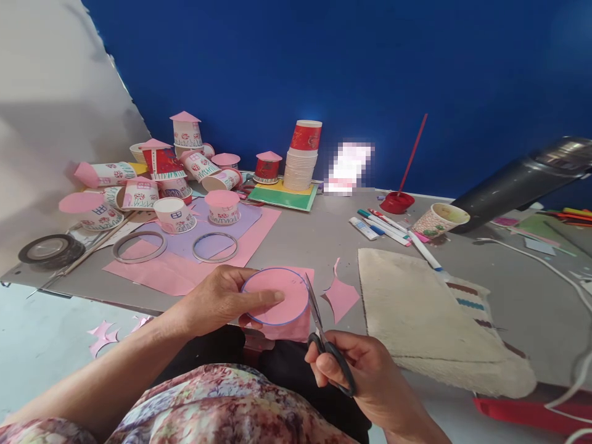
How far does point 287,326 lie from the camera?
0.26 meters

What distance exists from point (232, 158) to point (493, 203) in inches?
22.02

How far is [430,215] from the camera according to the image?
436 millimetres

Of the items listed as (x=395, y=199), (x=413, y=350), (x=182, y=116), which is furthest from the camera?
(x=395, y=199)

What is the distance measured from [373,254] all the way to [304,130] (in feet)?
1.18

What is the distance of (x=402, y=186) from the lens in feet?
1.67

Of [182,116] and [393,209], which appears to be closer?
[182,116]

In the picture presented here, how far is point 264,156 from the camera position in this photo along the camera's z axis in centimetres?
48.0

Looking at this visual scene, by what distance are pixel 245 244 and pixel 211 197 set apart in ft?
0.44

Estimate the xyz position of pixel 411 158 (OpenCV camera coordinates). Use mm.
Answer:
(247, -184, 472)

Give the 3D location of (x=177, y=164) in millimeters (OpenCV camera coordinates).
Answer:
(-249, -159, 383)

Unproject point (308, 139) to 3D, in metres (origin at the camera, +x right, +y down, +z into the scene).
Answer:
(0.024, -0.231, 0.428)

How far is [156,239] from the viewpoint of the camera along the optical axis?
33.8cm

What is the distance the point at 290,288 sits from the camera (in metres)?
0.22

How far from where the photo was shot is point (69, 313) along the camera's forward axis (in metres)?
0.70

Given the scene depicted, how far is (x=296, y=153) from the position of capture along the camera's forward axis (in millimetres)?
461

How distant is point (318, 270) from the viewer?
1.157 ft

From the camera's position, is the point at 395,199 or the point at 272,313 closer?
the point at 272,313

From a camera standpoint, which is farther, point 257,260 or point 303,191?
point 303,191

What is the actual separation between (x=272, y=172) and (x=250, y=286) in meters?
0.40

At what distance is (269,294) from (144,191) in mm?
350

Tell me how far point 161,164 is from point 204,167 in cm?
8.5

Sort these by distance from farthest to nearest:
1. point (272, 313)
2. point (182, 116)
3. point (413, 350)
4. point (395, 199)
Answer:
point (395, 199), point (182, 116), point (413, 350), point (272, 313)
